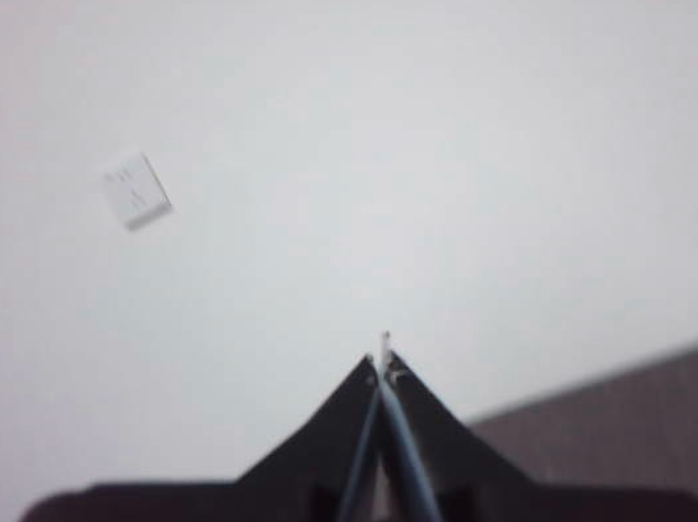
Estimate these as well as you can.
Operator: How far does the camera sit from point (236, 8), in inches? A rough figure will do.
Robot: 33 in
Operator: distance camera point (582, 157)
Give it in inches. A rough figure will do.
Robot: 30 in
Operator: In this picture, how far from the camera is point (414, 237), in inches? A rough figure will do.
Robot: 33 in
